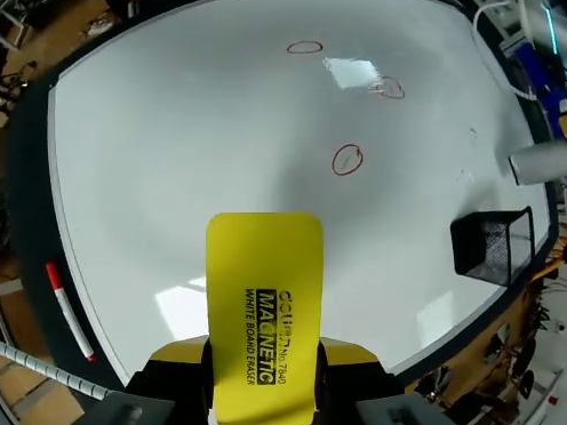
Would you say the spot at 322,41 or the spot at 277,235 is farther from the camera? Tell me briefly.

Looks like the spot at 322,41.

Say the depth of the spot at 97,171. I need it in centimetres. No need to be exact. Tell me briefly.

Depth: 22 centimetres.

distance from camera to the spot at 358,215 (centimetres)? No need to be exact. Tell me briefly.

Somewhere near 24 centimetres.

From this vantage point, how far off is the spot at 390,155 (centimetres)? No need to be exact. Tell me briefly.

Looks like 25 centimetres.

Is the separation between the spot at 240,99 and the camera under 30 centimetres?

Yes.

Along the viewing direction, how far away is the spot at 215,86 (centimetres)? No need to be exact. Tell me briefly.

24 centimetres.

